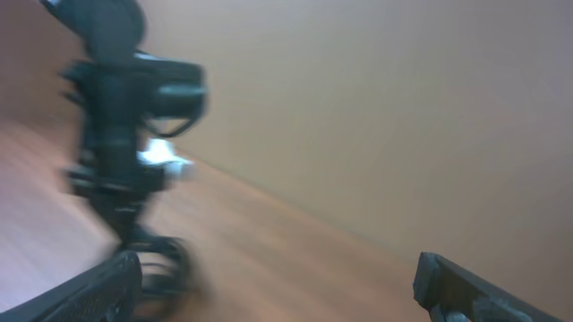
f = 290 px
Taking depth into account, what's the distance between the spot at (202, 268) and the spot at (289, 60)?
Straight line: 47.8 centimetres.
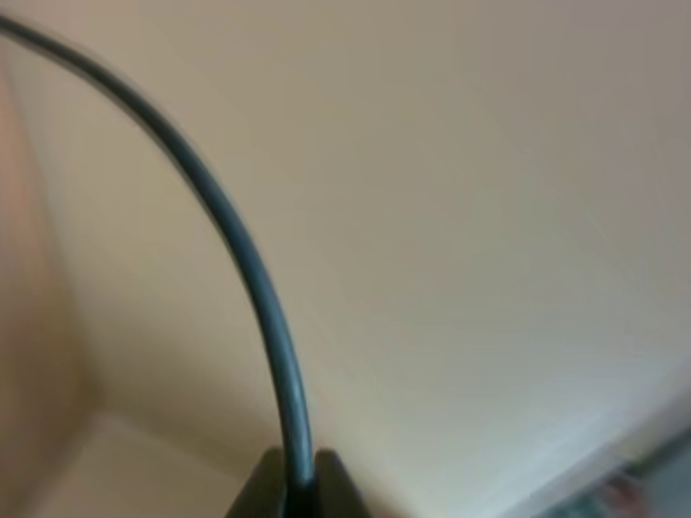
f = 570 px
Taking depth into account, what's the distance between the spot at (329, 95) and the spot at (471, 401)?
Straight line: 43.0 centimetres.
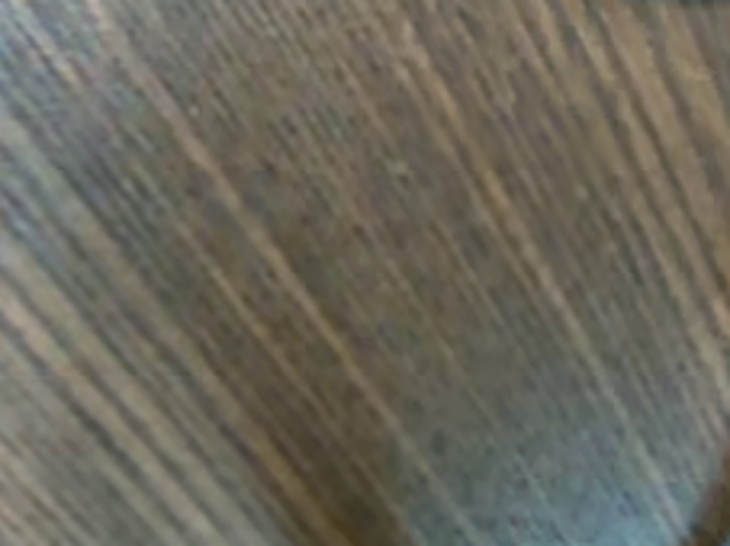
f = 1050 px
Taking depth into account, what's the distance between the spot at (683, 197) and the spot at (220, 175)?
Straight line: 3.7 centimetres.
